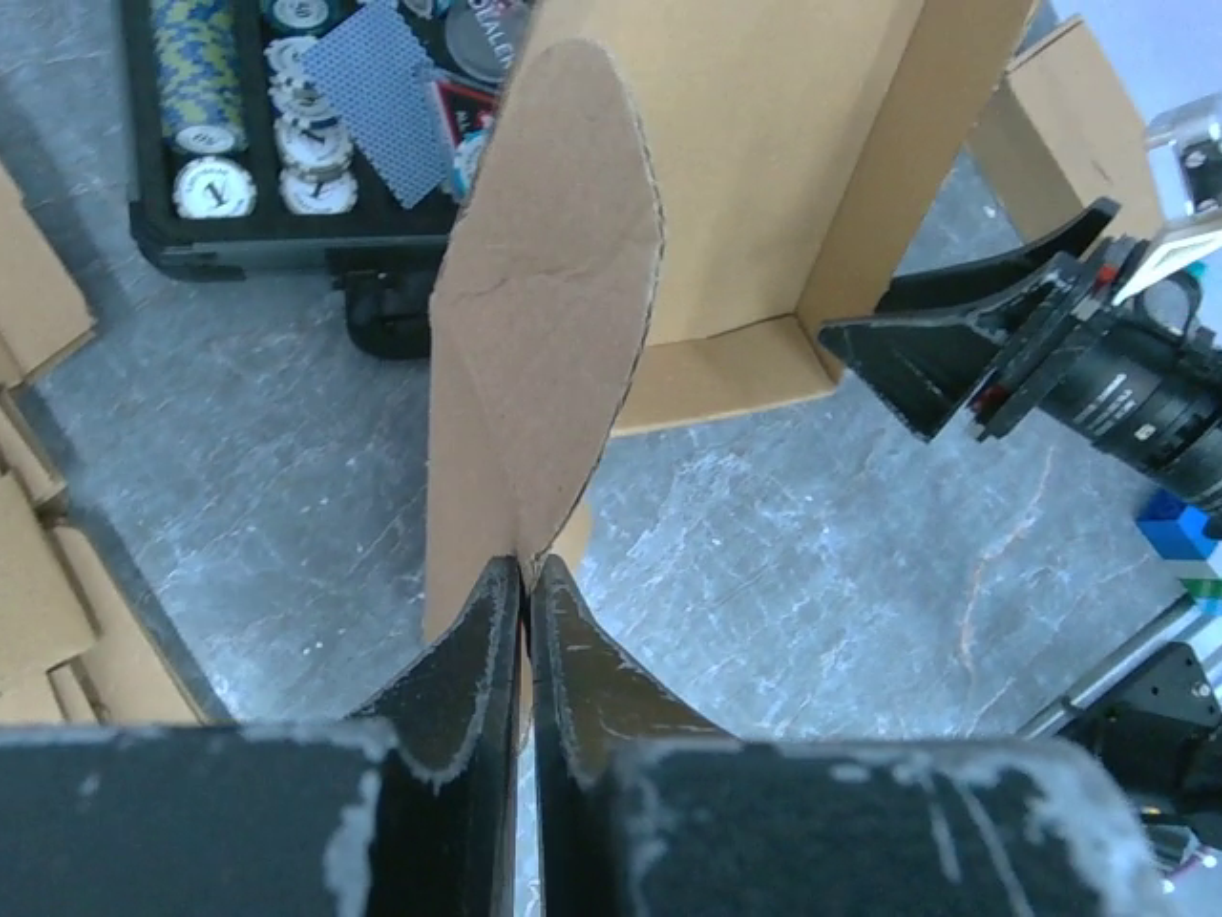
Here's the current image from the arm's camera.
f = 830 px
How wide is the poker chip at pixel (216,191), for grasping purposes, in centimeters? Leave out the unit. 3.9
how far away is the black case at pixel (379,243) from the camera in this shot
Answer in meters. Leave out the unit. 0.412
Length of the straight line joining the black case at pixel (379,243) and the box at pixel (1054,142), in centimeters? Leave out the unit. 46.7
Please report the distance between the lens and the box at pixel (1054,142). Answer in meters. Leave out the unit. 0.556
